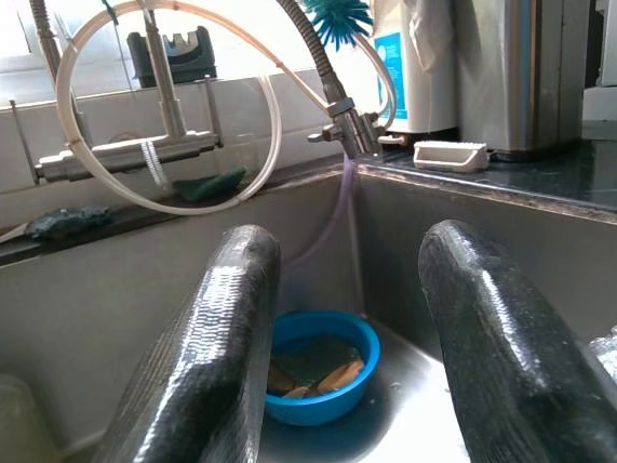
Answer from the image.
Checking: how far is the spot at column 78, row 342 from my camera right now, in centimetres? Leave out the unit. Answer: 44.6
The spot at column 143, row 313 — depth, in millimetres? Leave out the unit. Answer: 474
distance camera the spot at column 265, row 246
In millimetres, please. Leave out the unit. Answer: 90
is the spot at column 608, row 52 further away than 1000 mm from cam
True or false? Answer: false
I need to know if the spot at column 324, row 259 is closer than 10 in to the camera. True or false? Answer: false
